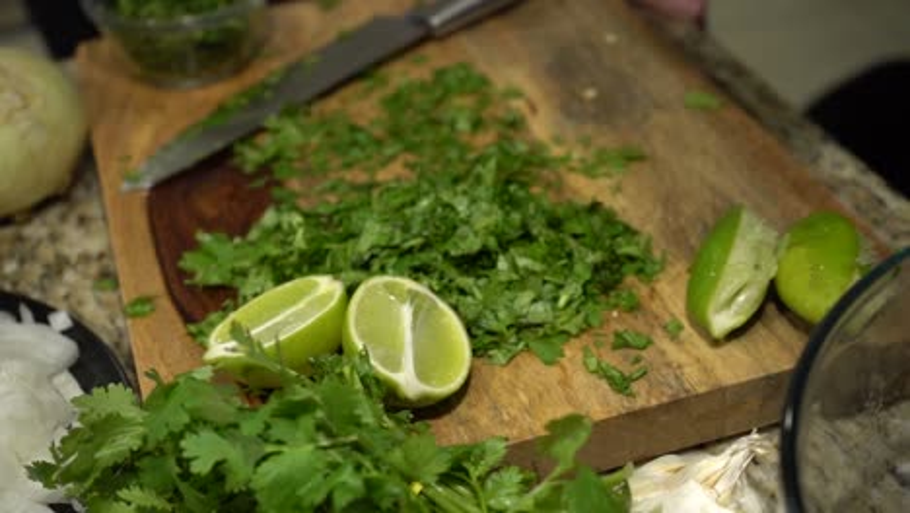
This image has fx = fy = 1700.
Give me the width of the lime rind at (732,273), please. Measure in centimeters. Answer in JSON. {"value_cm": 3.0}
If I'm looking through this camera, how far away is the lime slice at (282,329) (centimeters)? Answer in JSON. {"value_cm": 63.0}
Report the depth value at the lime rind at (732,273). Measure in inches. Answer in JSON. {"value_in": 25.5}
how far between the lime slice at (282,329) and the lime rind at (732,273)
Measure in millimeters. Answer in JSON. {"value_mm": 171}
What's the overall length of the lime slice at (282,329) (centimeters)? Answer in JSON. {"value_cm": 5.7}
